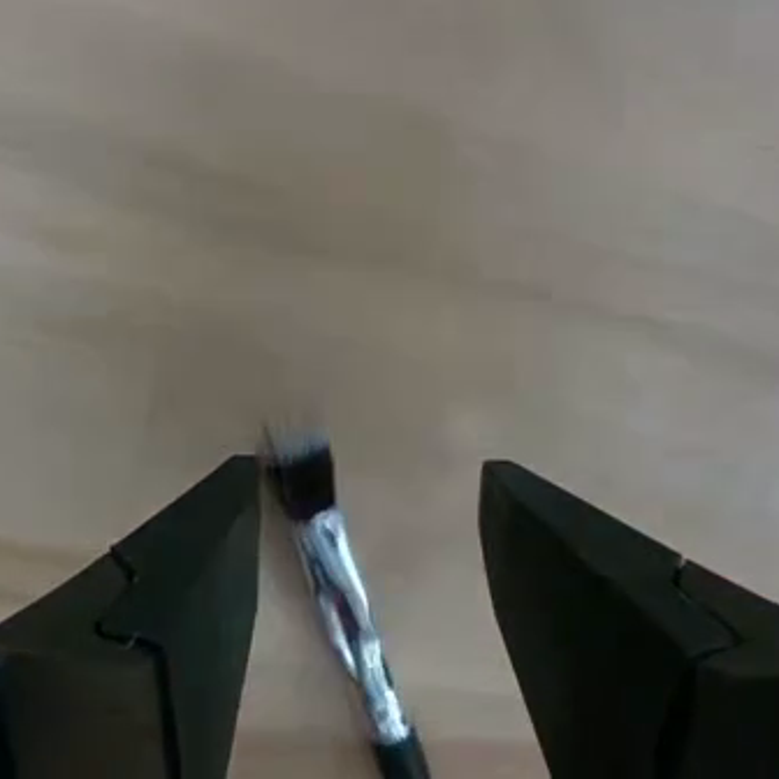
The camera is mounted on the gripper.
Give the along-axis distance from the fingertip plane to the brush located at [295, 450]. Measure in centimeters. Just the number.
1.0
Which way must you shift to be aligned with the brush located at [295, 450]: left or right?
left
